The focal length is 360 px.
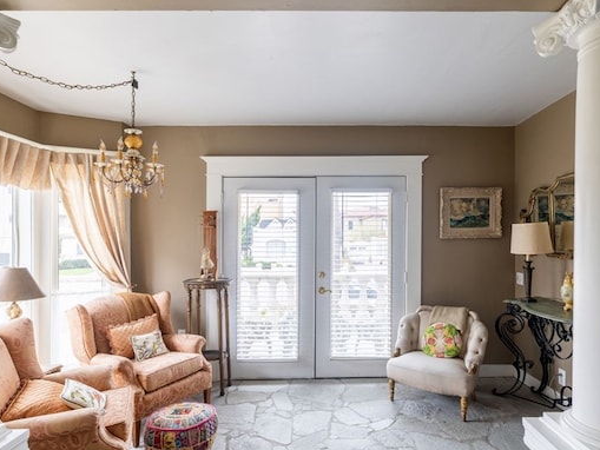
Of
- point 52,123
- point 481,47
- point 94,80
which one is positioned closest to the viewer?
point 481,47

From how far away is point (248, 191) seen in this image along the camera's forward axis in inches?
147

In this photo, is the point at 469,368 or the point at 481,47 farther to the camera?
the point at 469,368

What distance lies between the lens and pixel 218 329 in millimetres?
3510

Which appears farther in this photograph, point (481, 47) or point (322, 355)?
point (322, 355)

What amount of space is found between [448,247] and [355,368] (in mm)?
1606

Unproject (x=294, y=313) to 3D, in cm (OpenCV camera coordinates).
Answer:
(-6, 93, 371)

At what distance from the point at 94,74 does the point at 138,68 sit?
0.36 metres

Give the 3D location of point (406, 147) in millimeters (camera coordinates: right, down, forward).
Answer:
(1130, -817, 3754)

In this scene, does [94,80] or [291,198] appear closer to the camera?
[94,80]

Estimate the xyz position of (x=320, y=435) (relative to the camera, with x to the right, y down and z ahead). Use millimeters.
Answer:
(155, 1599, 2672)

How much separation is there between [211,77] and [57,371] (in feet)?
8.03

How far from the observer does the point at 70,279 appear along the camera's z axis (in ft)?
11.8

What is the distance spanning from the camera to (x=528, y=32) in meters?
2.01

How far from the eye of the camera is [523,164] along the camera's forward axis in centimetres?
356

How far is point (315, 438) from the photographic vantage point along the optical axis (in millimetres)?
2625

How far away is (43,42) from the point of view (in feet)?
7.33

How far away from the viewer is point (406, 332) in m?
3.34

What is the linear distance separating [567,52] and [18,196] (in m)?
4.48

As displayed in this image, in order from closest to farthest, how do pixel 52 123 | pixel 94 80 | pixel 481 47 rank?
pixel 481 47 < pixel 94 80 < pixel 52 123

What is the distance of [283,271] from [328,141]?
1445mm

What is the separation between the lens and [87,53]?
234cm

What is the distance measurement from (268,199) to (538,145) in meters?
2.68
